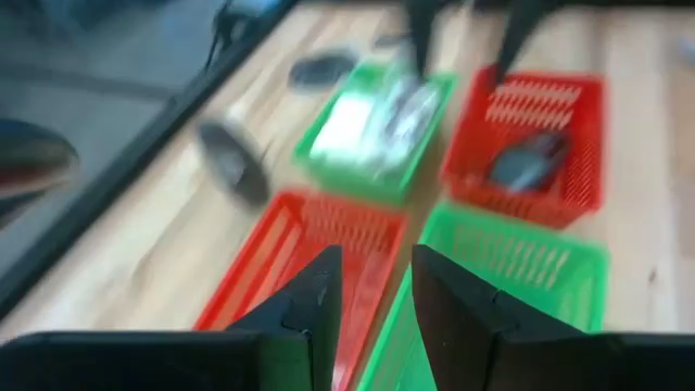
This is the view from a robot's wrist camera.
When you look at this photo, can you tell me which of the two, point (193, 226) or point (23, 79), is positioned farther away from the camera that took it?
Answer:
point (23, 79)
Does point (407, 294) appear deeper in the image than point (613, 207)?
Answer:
nope
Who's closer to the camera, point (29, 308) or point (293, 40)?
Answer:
point (29, 308)
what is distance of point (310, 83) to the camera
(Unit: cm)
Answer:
~48.1cm
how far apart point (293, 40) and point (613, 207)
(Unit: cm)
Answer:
~49.1cm
